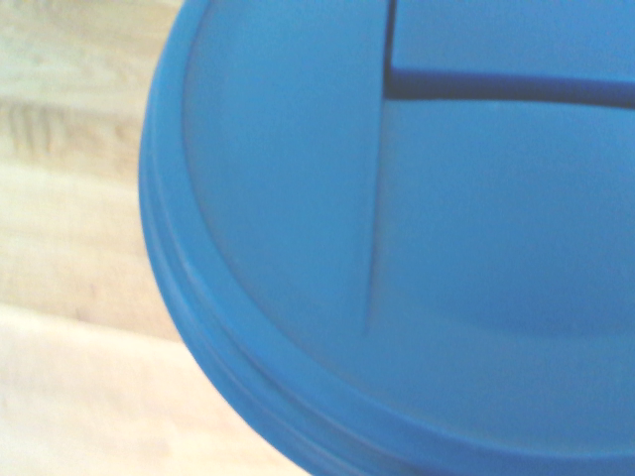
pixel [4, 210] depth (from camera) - 15.9 inches
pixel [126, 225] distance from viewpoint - 15.7 inches
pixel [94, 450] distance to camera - 13.9 inches
